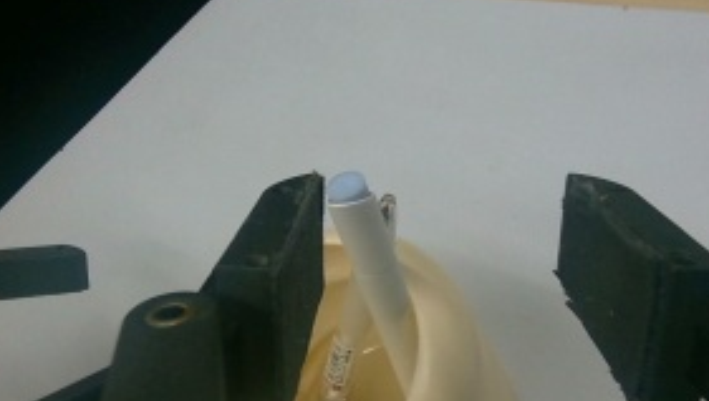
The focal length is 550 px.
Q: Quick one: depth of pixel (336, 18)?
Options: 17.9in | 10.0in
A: 17.9in
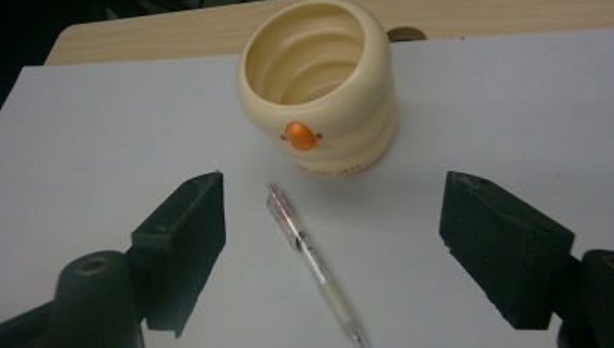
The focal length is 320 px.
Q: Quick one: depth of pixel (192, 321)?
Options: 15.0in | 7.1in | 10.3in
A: 10.3in
